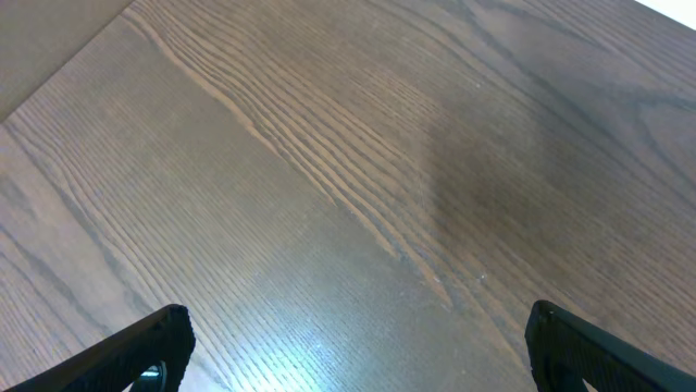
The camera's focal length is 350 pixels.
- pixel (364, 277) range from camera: 0.31 metres
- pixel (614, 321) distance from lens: 0.28 metres
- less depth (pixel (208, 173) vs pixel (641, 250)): pixel (641, 250)
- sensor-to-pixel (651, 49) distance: 0.34 metres
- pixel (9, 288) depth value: 0.35 metres
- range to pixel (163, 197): 0.36 metres
